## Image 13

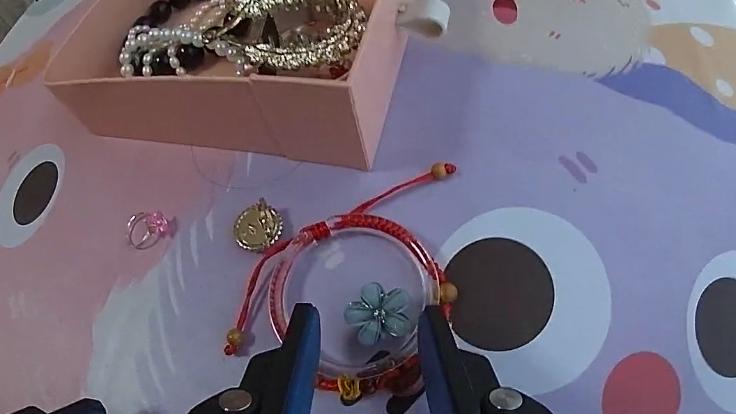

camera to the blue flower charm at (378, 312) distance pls 14.0 centimeters
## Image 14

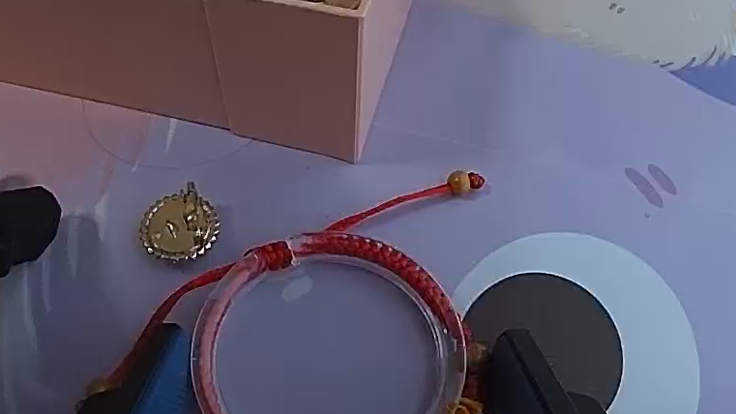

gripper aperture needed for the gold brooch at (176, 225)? 2.0 centimeters
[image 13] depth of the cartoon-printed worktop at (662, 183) 14.9 centimeters
